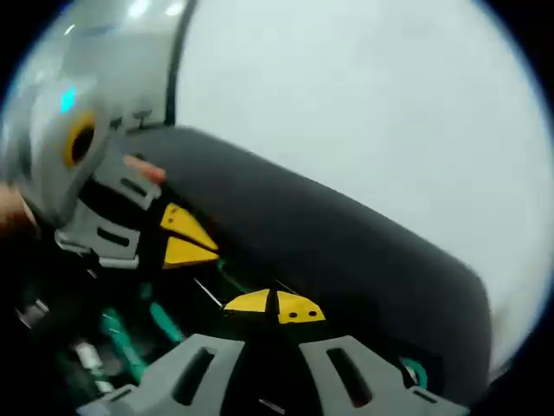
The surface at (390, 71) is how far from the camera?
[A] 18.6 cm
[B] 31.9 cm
A
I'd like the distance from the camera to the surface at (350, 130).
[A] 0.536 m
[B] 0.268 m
B
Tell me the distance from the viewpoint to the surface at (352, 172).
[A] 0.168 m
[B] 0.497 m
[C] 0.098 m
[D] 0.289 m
D
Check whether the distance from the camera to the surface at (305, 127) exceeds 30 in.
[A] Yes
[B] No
B
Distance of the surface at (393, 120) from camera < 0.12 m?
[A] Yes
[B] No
B
